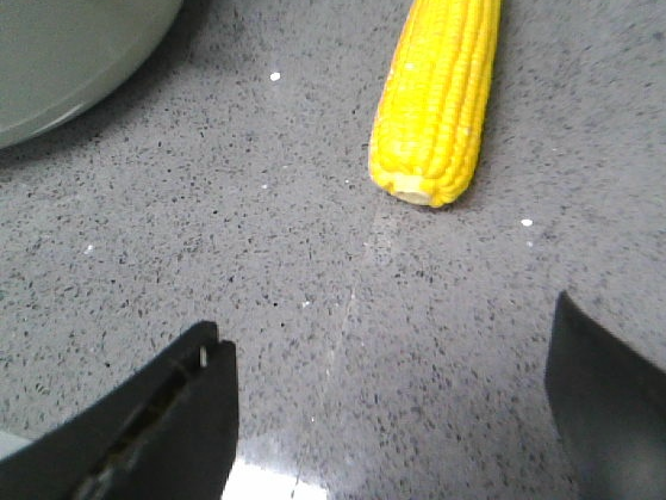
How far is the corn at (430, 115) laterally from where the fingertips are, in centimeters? 2.0 right
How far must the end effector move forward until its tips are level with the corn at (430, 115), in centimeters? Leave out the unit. 16.3
